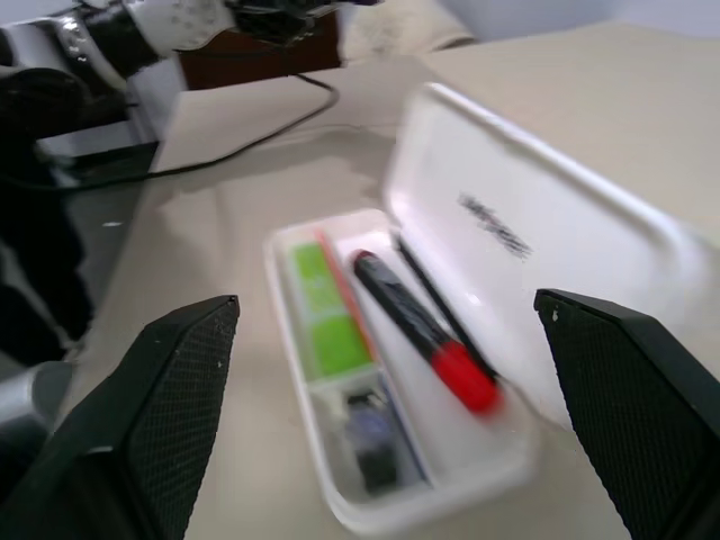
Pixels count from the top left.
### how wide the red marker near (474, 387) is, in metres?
0.015 m

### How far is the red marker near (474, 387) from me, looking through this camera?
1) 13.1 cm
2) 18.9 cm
2

